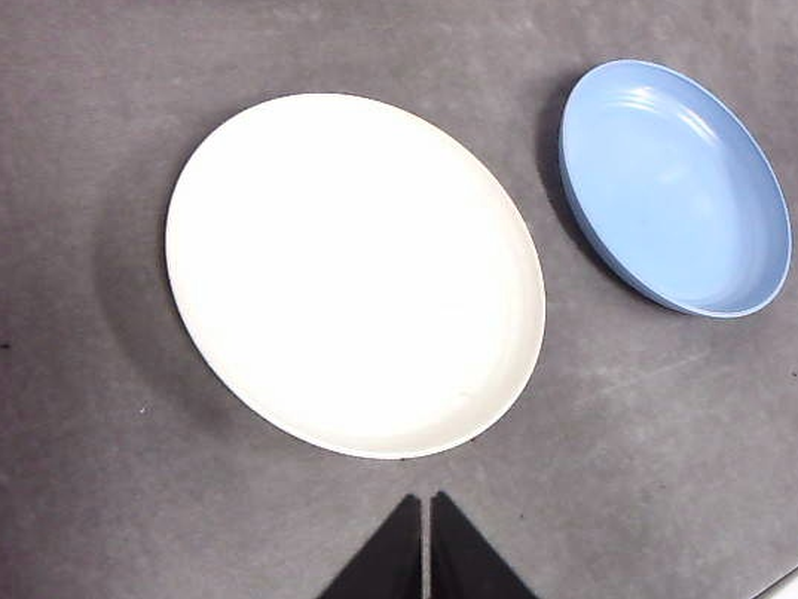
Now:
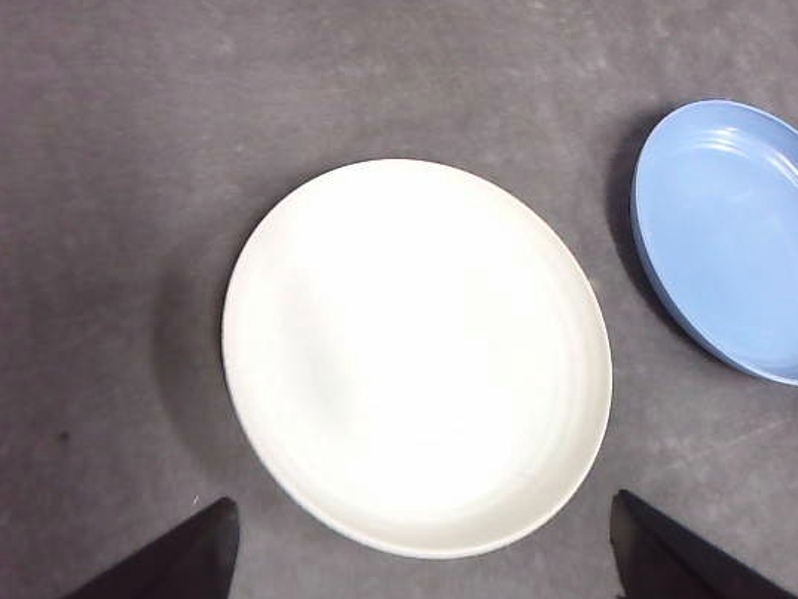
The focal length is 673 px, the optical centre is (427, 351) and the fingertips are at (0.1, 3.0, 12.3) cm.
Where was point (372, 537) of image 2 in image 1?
[321, 439]
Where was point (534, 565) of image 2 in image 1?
[476, 478]
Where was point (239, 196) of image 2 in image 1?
[179, 126]
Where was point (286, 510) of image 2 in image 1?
[235, 421]
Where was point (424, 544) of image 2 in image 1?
[375, 449]
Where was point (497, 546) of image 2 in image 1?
[441, 450]
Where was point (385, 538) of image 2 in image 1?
[338, 443]
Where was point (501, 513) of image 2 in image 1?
[446, 424]
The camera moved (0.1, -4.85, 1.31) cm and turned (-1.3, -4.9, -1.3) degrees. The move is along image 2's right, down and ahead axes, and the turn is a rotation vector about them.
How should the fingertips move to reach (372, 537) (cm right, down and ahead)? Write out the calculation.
Same point in image 1: (321, 439)
Lens distortion: small
Corrected for the turn = (321, 439) rotated by (1.3, 4.9, 1.3) degrees = (378, 421)
Disparity in y = 421 - 537 = -116 px
Pixels from centre = 421 - 351 = 70 px
Depth = (focal length * move down - pixels from centre * move ahead) / disparity = (673 * (-4.85) - 70 * 1.31) / (-116) = (-3264.05 - 91.7) / (-116) = -3355.75 / (-116) = 28.9 cm
Right of the camera = (x - centre x) * depth / focal length = (372 - 427) * 28.9 / 673 = -2.4 cm
Down from the camera = (y - centre y) * depth / focal length = (537 - 351) * 28.9 / 673 = 8.0 cm
Offset = (right, down, depth) - fingertips = (-2.4, 8.0, 28.9) - (0.1, 3.0, 12.3) = (-2.5, 5.0, 16.6) cm
Is that point where the fingertips would close? no
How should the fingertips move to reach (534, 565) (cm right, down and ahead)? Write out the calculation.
Same point in image 1: (476, 478)
Lens distortion: small
Corrected for the turn = (476, 478) rotated by (1.3, 4.9, 1.3) degrees = (531, 465)
Disparity in y = 465 - 565 = -100 px
Pixels from centre = 465 - 351 = 114 px
Depth = (focal length * move down - pixels from centre * move ahead) / disparity = (673 * (-4.85) - 114 * 1.31) / (-100) = (-3264.05 - 149.34) / (-100) = -3413.39 / (-100) = 34.1 cm
Right of the camera = (x - centre x) * depth / focal length = (534 - 427) * 34.1 / 673 = 5.4 cm
Down from the camera = (y - centre y) * depth / focal length = (565 - 351) * 34.1 / 673 = 10.8 cm
Offset = (right, down, depth) - fingertips = (5.4, 10.8, 34.1) - (0.1, 3.0, 12.3) = (5.3, 7.8, 21.8) cm
Is that point where the fingertips would close? no
